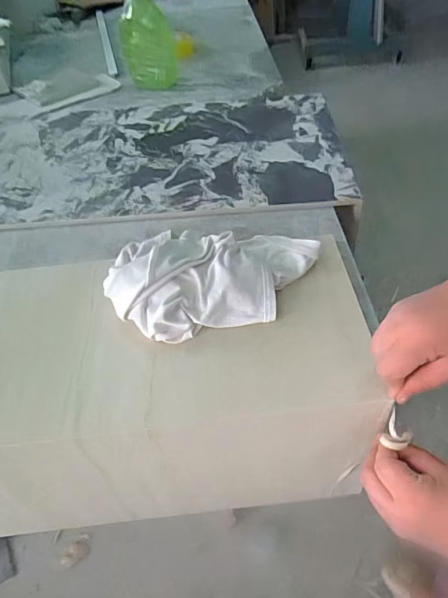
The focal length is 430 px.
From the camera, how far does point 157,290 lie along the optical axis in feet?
1.541

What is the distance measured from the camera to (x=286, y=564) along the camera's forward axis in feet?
3.335

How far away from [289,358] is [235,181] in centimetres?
36.7

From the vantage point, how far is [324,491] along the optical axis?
53.9 centimetres

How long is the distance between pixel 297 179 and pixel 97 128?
0.425 m

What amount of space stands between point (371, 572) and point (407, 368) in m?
0.912

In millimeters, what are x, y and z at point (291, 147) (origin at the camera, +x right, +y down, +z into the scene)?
(119, -251, 775)

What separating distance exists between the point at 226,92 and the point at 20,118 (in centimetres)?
42.6

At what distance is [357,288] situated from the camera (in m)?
0.517

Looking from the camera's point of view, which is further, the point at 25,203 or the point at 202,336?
the point at 25,203

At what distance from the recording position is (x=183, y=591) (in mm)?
1005

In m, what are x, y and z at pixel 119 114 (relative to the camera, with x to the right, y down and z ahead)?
(-0.203, -0.355, 0.930)

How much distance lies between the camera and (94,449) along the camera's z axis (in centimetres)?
42.0

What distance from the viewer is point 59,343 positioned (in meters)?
0.495

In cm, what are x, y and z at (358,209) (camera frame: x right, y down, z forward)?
(20.7, -13.0, 66.5)

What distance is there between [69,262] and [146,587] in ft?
2.925

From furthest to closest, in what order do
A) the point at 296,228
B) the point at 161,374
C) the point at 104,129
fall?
the point at 104,129
the point at 296,228
the point at 161,374

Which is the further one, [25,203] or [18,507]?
[25,203]

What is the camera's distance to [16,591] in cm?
103.9

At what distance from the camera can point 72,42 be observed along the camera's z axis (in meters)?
1.340

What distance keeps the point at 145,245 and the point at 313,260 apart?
0.671 feet

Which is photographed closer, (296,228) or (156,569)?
(296,228)

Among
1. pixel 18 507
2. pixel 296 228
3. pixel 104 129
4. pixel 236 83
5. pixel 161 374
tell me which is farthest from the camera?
pixel 236 83
